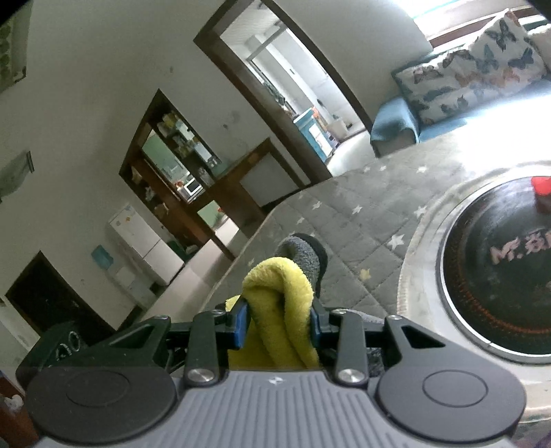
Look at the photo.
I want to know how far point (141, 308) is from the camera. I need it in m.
About 3.580 metres
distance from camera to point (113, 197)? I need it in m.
About 3.532 metres
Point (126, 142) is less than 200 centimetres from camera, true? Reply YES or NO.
NO
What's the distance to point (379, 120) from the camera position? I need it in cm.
About 113.0 centimetres
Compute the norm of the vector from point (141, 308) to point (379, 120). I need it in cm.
About 401.0 centimetres
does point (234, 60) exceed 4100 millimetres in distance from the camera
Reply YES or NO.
NO
